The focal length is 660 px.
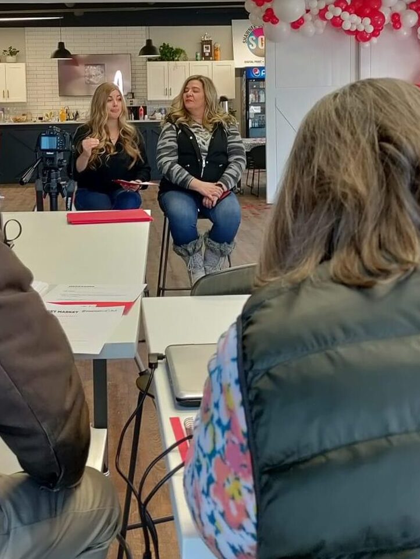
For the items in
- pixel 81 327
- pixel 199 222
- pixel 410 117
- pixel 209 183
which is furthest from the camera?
pixel 199 222

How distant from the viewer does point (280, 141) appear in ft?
25.4

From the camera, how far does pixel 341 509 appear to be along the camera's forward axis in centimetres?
56

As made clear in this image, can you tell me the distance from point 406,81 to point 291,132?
723 centimetres

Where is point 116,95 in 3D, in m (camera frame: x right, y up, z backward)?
(-0.52, 1.02, -3.65)

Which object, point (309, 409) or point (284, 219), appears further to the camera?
point (284, 219)

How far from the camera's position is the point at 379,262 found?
25.1 inches

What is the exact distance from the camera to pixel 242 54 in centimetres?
1123

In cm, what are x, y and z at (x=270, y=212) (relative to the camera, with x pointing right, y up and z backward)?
(7, 8, -81)

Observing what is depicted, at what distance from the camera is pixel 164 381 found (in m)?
1.01

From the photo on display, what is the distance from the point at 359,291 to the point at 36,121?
1106 centimetres

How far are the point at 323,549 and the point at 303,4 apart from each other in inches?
261

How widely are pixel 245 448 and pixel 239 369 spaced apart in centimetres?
7

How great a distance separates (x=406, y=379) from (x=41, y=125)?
1070 cm

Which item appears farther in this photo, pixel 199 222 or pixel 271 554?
pixel 199 222

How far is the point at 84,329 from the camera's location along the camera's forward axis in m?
1.25

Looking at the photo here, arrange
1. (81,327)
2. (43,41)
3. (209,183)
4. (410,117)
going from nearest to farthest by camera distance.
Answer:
(410,117) < (81,327) < (209,183) < (43,41)

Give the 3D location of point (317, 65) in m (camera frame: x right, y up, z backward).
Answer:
(1.24, 2.45, -7.54)

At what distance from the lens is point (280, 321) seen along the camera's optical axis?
22.8 inches

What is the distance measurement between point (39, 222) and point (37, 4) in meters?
8.90

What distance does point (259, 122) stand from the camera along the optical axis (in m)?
11.2

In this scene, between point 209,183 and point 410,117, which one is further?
point 209,183

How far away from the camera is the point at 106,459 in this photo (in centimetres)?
152
